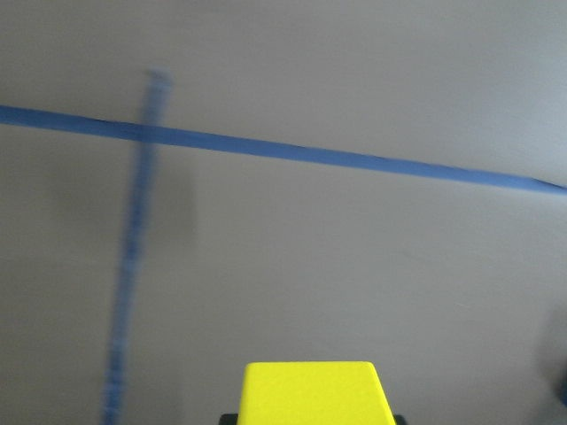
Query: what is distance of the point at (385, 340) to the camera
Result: 30.2 centimeters
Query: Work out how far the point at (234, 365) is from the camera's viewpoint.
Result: 27.6 centimeters
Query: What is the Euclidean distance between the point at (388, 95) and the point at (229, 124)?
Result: 10.6 centimeters
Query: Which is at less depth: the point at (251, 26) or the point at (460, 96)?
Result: the point at (251, 26)
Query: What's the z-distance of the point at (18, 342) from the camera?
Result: 24.0 centimeters
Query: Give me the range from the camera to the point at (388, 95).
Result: 27.0 centimeters
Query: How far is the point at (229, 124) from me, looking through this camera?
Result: 24.9 centimeters
